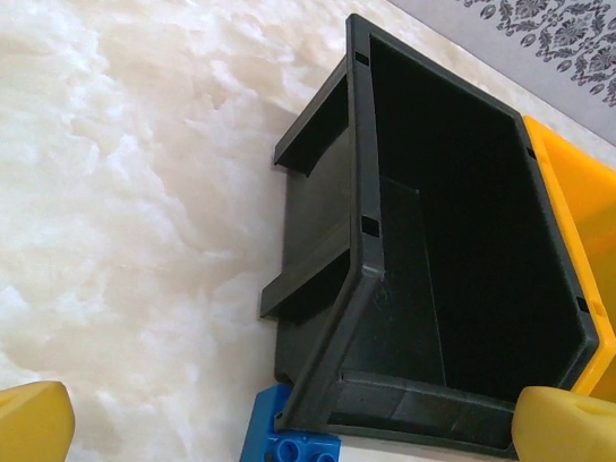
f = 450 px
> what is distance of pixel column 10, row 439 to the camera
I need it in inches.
It's roughly 2.8 inches from the lens.
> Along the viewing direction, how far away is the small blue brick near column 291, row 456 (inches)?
Maybe 6.1 inches.
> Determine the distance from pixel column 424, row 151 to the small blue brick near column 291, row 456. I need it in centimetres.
Best guess: 19.1 centimetres.
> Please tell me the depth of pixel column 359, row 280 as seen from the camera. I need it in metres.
Somewhere near 0.137 metres.
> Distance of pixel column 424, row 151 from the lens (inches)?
Roughly 10.8 inches from the viewpoint.
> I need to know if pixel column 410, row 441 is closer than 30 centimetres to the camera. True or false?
True
